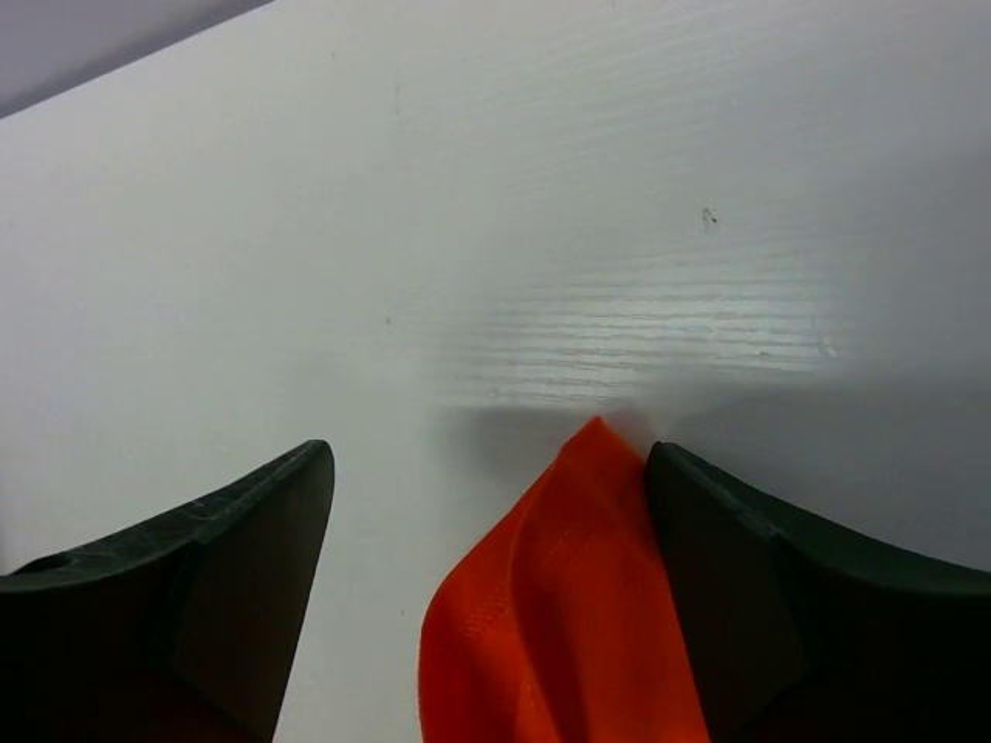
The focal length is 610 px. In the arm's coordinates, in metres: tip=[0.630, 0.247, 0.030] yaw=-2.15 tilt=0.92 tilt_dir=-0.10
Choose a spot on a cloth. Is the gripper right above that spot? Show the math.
Cloth: pixel (552, 643)
Where the gripper would land: (517, 433)
Gap right in the image ~ 0.018 m
Gap up in the image ~ -0.047 m
Image right, in the arm's axes = (cos(yaw), sin(yaw)) = (cos(-2.15), sin(-2.15)) = (-0.547, -0.837)
Image up, in the arm's axes = (-sin(yaw), cos(yaw)) = (0.837, -0.547)
Move = gap right * image right + gap up * image up = 0.018 * (-0.547, -0.837) + (-0.047) * (0.837, -0.547) = (-0.049, 0.011) m
Target = tip + move = (0.630, 0.247) + (-0.049, 0.011) = (0.581, 0.258) m
Length of the move = sqrt((-0.049)**2 + 0.011**2) = 0.050 m
Lined up (within 0.02 m)? 0.050 >= 0.02, so no
